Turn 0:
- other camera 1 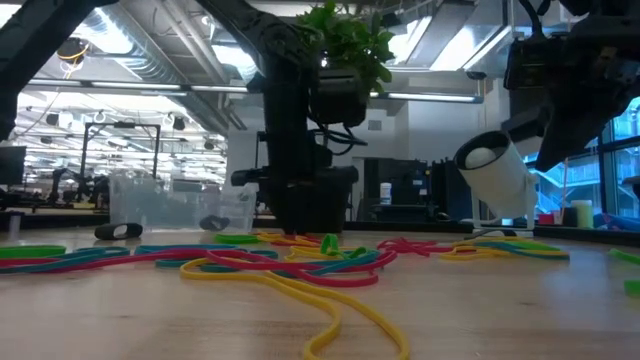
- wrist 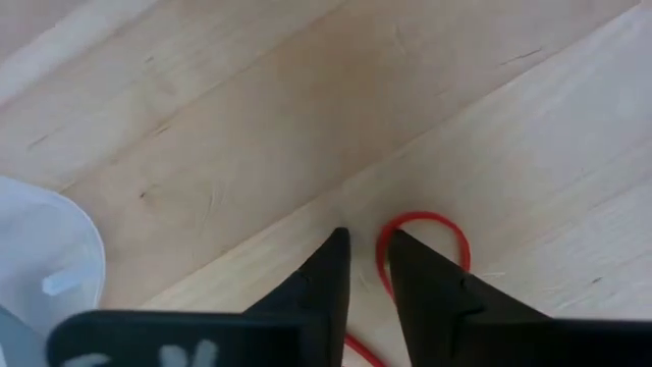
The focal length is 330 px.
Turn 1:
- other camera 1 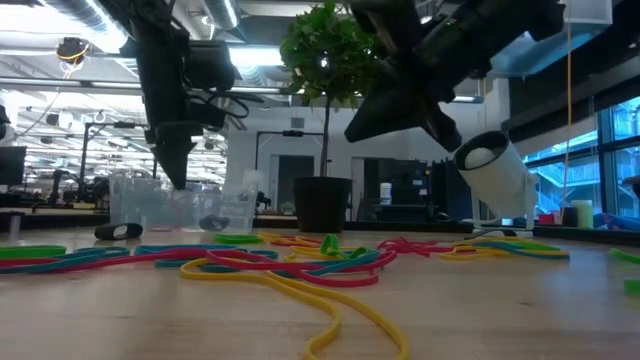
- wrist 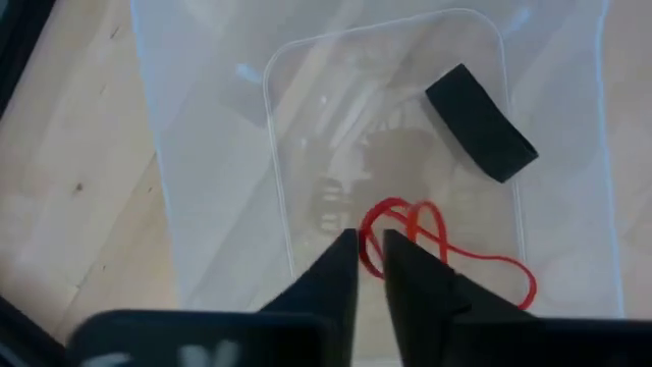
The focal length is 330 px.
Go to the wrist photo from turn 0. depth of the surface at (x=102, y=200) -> Roughly 9.0 centimetres.
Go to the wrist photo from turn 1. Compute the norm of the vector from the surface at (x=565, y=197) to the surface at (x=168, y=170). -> Roughly 20.7 centimetres.
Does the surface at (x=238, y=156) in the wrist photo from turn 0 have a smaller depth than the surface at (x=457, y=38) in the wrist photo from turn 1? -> Yes.
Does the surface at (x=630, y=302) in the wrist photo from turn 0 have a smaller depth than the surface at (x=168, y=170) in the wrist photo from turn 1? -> Yes.
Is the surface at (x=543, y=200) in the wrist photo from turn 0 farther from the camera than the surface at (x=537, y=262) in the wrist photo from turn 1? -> No.
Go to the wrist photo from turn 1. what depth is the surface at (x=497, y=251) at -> Roughly 16.2 centimetres.
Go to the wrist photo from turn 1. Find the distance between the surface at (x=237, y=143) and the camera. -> Roughly 17.9 centimetres.
